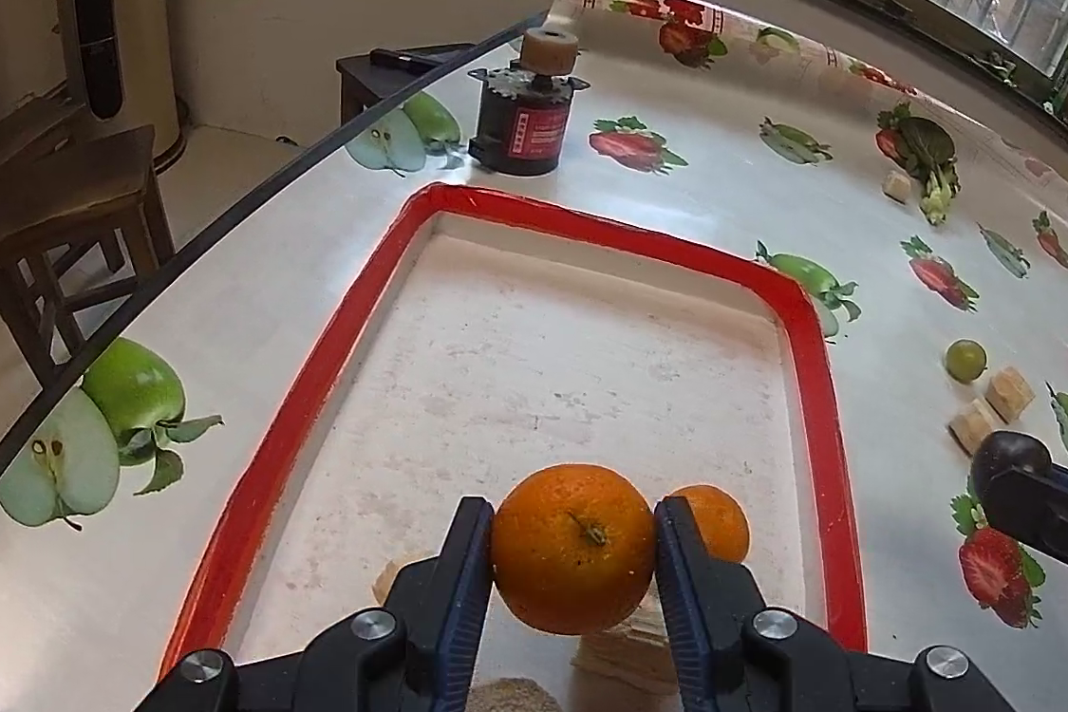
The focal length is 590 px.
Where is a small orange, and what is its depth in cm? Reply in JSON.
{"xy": [571, 538], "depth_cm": 10.3}
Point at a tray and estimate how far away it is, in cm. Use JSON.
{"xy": [508, 337], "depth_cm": 25.7}
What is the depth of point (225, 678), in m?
0.06
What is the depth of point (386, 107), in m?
0.34
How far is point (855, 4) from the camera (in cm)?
100.5
